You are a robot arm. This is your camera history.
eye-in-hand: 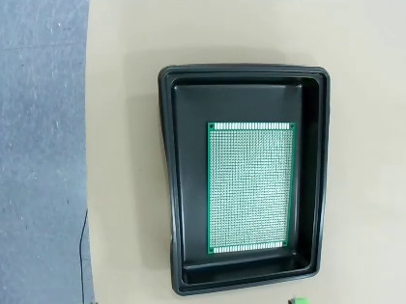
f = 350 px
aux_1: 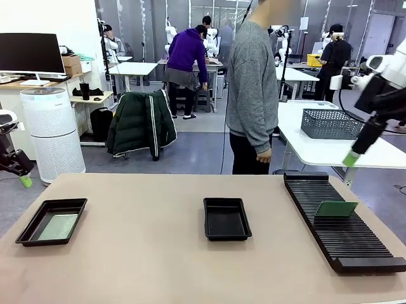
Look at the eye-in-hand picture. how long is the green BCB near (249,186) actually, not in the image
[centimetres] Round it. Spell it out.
twelve centimetres
